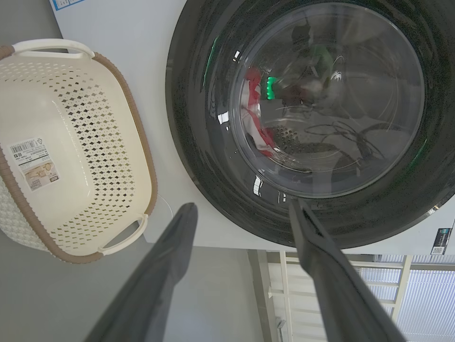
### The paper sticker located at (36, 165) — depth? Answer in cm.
Depth: 35.5 cm.

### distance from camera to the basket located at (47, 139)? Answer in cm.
I'd say 37.2 cm.

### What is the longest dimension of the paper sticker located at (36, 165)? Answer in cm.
Around 7.3 cm, longest side.

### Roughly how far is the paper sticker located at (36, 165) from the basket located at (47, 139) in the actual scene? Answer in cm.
About 4.6 cm apart.

